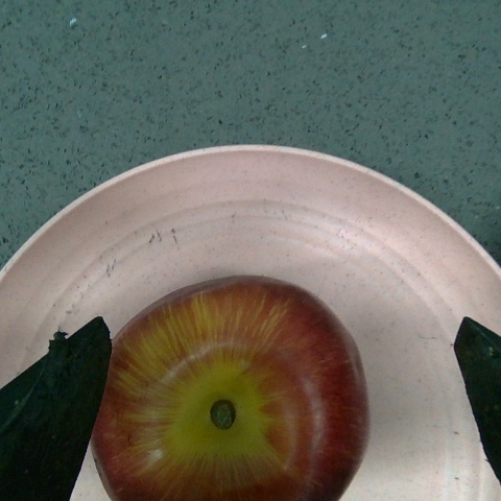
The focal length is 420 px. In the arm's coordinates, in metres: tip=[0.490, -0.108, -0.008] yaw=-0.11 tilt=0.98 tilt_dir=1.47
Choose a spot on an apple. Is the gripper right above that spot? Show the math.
Apple: at (235, 401)
Going straight down, the gripper lands at: (282, 332)
Error right in the picture ≈ -0.011 m
Error up in the picture ≈ -0.016 m
Picture right, in the arm's axes = (cos(yaw), sin(yaw)) = (cos(-0.11), sin(-0.11)) = (0.994, -0.110)
Picture up, in the arm's axes = (-sin(yaw), cos(yaw)) = (0.110, 0.994)
Move = error right × picture right + error up × picture up = -0.011 × (0.994, -0.110) + (-0.016) × (0.110, 0.994) = (-0.013, -0.015) m
Target = tip + move = (0.490, -0.108) + (-0.013, -0.015) = (0.477, -0.123) m
Length of the move = √((-0.013)² + (-0.015)²) = 0.01985 m
Lined up (within 0.02 m)? 0.01985 < 0.02, so yes
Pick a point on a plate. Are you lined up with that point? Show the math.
Plate: at (311, 219)
Going straight down, the gripper lands at: (282, 332)
Error right in the picture ≈ 0.019 m
Error up in the picture ≈ 0.065 m
Picture right, in the arm's axes = (cos(yaw), sin(yaw)) = (cos(-0.11), sin(-0.11)) = (0.994, -0.110)
Picture up, in the arm's axes = (-sin(yaw), cos(yaw)) = (0.110, 0.994)
Move = error right × picture right + error up × picture up = 0.019 × (0.994, -0.110) + 0.065 × (0.110, 0.994) = (0.026, 0.063) m
Target = tip + move = (0.490, -0.108) + (0.026, 0.063) = (0.516, -0.045) m
Length of the move = √(0.026² + 0.063²) = 0.068 m
Lined up (within 0.02 m)? 0.068 ≥ 0.02, so no
